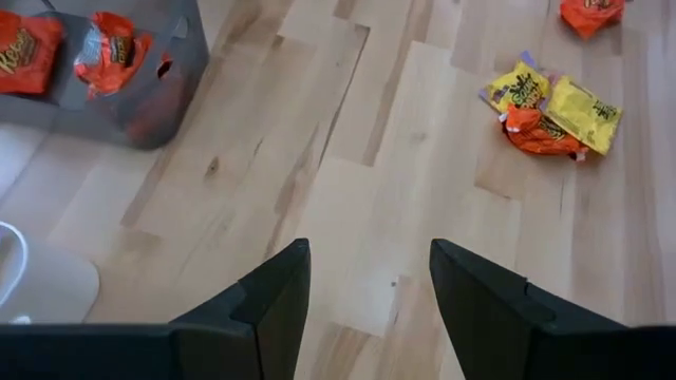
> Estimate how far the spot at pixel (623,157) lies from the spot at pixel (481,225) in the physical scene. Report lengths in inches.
6.4 in
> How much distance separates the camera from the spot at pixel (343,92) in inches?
12.6 in
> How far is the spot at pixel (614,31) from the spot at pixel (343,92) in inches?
12.4 in
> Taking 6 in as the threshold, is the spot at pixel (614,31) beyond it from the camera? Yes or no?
yes
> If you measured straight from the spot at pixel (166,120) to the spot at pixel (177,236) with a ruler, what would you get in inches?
3.7 in
